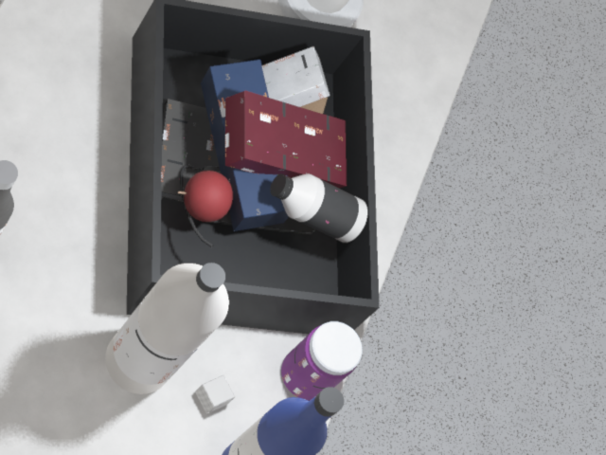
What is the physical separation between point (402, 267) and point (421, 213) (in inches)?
4.62

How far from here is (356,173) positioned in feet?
8.273

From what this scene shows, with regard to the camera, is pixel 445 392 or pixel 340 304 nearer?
pixel 340 304

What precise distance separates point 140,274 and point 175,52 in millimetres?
366

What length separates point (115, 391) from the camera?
2.376 metres

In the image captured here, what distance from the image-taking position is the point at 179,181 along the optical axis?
8.188 ft

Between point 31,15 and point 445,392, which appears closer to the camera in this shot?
point 31,15

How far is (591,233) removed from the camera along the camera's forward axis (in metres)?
3.537

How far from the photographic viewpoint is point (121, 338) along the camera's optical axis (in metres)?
2.318

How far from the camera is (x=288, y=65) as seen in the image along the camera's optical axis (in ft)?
8.292

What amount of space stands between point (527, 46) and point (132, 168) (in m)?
1.363

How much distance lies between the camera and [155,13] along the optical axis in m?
2.464

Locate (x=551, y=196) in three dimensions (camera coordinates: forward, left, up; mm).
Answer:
(3537, -464, 57)

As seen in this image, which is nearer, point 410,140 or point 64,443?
point 64,443

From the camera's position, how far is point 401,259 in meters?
3.375

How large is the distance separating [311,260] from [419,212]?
91.0cm

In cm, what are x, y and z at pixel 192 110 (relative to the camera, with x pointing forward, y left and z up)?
(254.3, 14.8, 15.7)

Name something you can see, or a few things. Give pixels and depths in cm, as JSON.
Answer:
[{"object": "bottle", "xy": [168, 327], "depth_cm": 218.7}, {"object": "block", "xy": [215, 394], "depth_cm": 238.5}]
